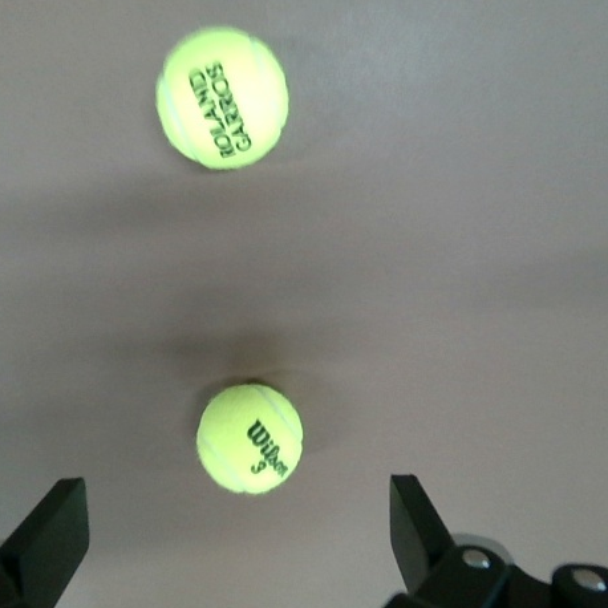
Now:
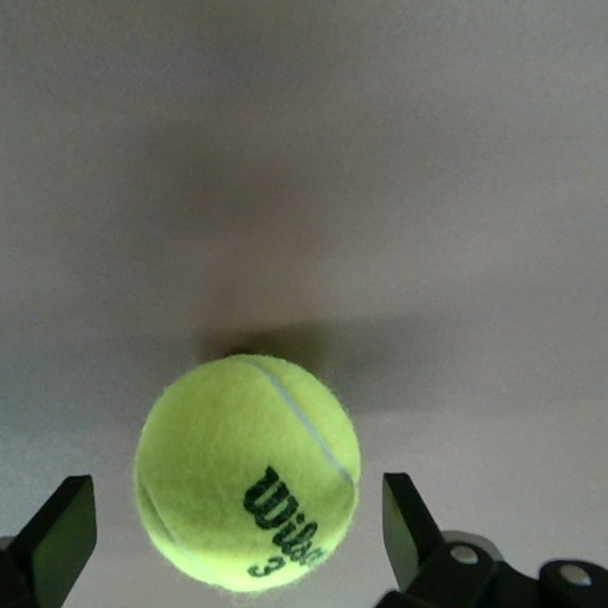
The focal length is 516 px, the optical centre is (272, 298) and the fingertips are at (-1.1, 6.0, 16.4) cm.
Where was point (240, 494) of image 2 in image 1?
[244, 429]
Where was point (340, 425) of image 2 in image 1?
[290, 412]
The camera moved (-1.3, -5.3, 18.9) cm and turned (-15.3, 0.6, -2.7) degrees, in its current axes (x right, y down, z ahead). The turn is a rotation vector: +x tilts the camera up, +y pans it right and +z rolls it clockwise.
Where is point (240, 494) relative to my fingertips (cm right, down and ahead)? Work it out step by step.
Match in image 1: (244, 429)
Lens distortion: small
Without the rotation = (244, 429) rotated by (15.3, -0.6, 2.7) degrees = (237, 287)
Shift in y = 287 - 494 = -207 px
Pixels from centre = 287 - 298 = -11 px
Depth = (focal length * move down - pixels from centre * move ahead) / shift = (516 * (-5.3) - (-11) * 18.9) / (-207) = (-2734.8 - (-207.9)) / (-207) = -2526.9 / (-207) = 12.2 cm
Right of the camera = (x - centre x) * depth / focal length = (240 - 272) * 12.2 / 516 = -0.8 cm
Down from the camera = (y - centre y) * depth / focal length = (494 - 298) * 12.2 / 516 = 4.6 cm
Offset = (right, down, depth) - fingertips = (-0.8, 4.6, 12.2) - (-1.1, 6.0, 16.4) = (0.3, -1.4, -4.2) cm
Between the fingers? maybe
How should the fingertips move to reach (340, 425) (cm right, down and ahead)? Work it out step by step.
Match in image 1: (290, 412)
Lens distortion: small
Without the rotation = (290, 412) rotated by (15.3, -0.6, 2.7) degrees = (282, 273)
Shift in y = 273 - 425 = -152 px
Pixels from centre = 273 - 298 = -25 px
Depth = (focal length * move down - pixels from centre * move ahead) / shift = (516 * (-5.3) - (-25) * 18.9) / (-152) = (-2734.8 - (-472.5)) / (-152) = -2262.3 / (-152) = 14.9 cm
Right of the camera = (x - centre x) * depth / focal length = (340 - 272) * 14.9 / 516 = 2.0 cm
Down from the camera = (y - centre y) * depth / focal length = (425 - 298) * 14.9 / 516 = 3.7 cm
Offset = (right, down, depth) - fingertips = (2.0, 3.7, 14.9) - (-1.1, 6.0, 16.4) = (3.1, -2.3, -1.5) cm
Between the fingers? no
